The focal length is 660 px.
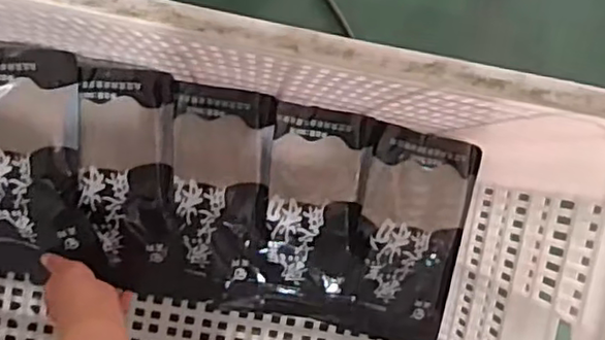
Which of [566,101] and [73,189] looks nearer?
[566,101]

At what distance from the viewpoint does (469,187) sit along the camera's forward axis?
77.3cm

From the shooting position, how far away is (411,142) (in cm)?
73.2

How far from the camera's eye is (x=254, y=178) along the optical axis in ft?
2.400

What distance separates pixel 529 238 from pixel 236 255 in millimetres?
321

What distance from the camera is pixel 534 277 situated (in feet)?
1.915

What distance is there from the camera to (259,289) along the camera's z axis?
0.772m

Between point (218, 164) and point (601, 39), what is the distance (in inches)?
36.20

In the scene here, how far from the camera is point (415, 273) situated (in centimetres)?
77.9

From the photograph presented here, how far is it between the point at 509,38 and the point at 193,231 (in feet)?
2.771

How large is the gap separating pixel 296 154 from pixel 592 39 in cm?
84.1

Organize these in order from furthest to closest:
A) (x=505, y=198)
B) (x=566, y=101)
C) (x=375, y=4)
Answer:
(x=375, y=4) > (x=505, y=198) > (x=566, y=101)

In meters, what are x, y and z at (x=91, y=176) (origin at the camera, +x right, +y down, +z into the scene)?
(-0.223, 0.008, 0.707)

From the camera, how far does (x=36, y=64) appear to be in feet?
2.255

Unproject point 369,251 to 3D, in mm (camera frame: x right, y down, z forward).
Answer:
(77, 95, 758)

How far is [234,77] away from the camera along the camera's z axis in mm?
712

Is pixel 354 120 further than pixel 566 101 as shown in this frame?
Yes

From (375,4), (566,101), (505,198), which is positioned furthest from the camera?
(375,4)

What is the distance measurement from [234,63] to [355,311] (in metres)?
0.322

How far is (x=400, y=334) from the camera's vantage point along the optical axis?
796 mm

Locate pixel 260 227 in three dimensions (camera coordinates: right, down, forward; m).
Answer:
(-0.047, 0.065, 0.744)

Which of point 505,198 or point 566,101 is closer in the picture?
point 566,101

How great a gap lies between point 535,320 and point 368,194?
25.1 centimetres
